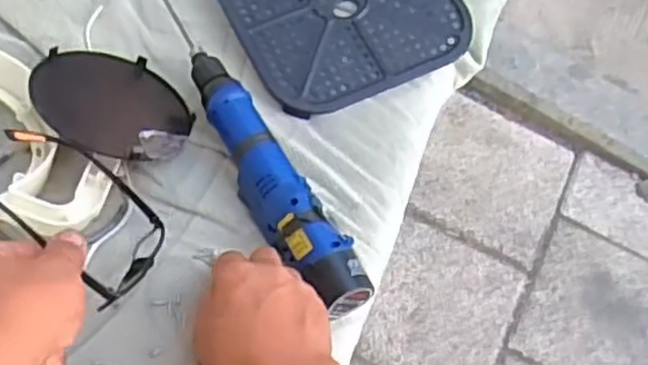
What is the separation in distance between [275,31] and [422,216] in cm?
47.7

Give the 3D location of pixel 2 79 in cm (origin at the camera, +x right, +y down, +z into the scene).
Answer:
(-28.8, -9.2, 66.7)

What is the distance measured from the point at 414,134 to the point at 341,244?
177 mm

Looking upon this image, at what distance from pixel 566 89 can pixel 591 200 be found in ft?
0.602

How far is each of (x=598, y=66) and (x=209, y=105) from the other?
33.24 inches

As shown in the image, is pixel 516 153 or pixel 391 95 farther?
pixel 516 153

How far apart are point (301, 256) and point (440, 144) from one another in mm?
651

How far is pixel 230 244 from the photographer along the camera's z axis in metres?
0.628

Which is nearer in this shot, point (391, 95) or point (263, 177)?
point (263, 177)

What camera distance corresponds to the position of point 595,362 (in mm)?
1069

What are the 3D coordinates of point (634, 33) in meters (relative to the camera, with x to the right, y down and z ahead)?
(0.521, -0.248, 1.382)

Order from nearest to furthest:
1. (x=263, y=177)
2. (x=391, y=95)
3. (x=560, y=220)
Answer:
(x=263, y=177) → (x=391, y=95) → (x=560, y=220)

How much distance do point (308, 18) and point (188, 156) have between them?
0.600ft

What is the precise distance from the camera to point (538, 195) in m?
1.184

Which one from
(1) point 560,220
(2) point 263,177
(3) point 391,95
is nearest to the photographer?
(2) point 263,177

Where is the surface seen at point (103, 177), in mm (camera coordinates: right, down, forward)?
(-187, -4, 633)

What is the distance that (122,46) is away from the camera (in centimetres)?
72.6

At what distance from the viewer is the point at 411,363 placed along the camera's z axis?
3.324 feet

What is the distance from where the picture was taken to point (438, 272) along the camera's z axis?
1080 millimetres

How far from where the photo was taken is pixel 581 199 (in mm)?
1189

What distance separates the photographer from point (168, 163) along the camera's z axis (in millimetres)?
671

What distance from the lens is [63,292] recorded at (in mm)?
401
